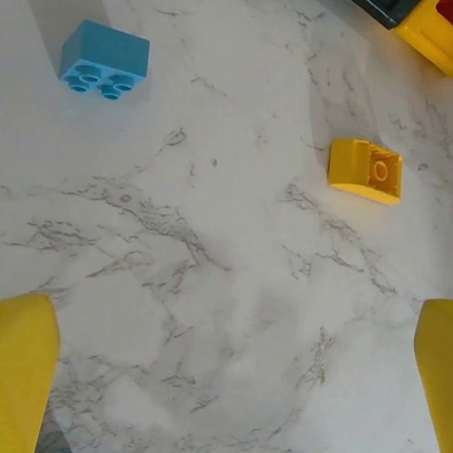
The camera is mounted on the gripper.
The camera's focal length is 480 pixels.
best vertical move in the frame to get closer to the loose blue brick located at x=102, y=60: up
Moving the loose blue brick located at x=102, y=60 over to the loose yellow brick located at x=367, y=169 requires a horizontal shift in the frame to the right.
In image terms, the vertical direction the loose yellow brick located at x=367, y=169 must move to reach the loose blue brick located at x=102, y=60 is up.
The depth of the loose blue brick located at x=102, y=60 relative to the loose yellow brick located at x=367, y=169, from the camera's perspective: closer.
